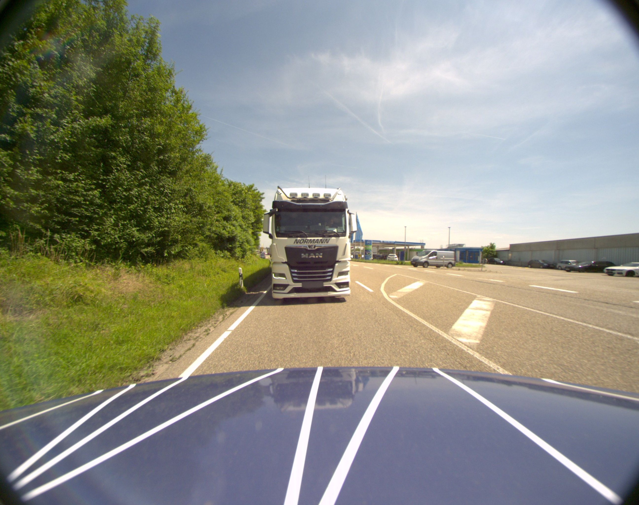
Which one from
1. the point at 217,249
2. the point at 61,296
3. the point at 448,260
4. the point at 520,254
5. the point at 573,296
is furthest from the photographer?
the point at 520,254

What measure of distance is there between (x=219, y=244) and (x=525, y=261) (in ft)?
178

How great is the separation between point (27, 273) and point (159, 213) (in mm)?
4398

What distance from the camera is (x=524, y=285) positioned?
969cm

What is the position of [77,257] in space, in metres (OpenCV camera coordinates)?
(-7.23, 0.08, 6.66)

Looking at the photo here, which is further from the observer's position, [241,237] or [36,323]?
[241,237]

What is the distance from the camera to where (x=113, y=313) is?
17.5 ft

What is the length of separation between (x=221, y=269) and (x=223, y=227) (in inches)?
177

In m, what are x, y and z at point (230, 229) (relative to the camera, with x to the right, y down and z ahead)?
(-7.74, -2.17, 19.36)

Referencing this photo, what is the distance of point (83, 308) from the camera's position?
4999 mm

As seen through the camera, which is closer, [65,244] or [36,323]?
[36,323]

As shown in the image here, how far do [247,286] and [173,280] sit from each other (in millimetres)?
3021

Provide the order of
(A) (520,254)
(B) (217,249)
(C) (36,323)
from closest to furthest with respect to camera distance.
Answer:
(C) (36,323), (B) (217,249), (A) (520,254)

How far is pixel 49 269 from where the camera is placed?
5517 mm

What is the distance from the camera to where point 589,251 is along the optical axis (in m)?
31.1

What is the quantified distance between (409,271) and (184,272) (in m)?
14.6

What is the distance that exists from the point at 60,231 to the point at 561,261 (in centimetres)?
4969

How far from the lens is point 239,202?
23.3 m

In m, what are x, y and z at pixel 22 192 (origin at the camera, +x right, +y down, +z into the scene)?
(-7.11, -1.49, 5.35)

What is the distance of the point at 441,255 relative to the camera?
24291 mm

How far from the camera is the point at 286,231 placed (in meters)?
7.59

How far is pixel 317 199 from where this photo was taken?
6.73 meters
